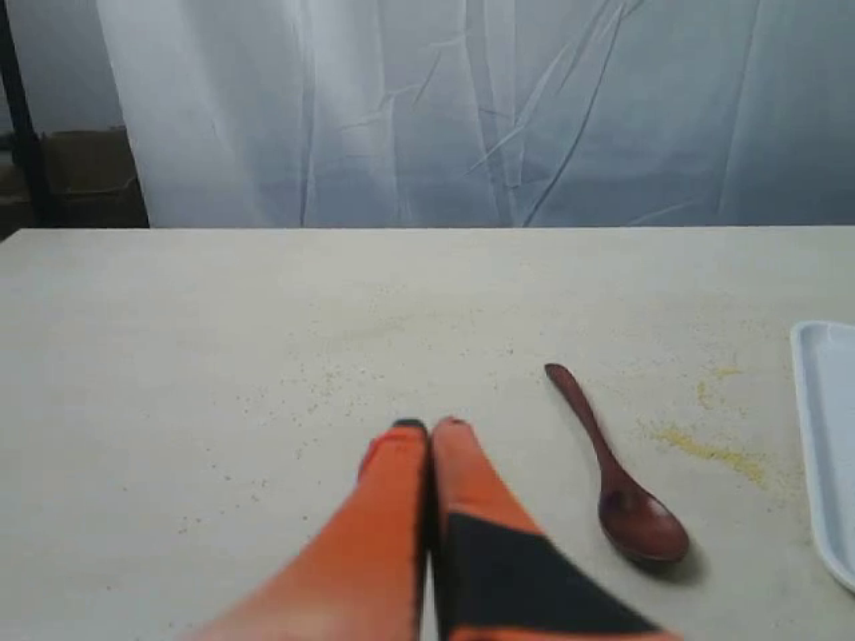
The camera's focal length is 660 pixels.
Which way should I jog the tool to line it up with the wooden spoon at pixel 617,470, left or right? right
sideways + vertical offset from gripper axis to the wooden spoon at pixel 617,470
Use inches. 4.2 right, 6.0 down
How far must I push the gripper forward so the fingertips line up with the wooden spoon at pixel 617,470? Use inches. 8.3
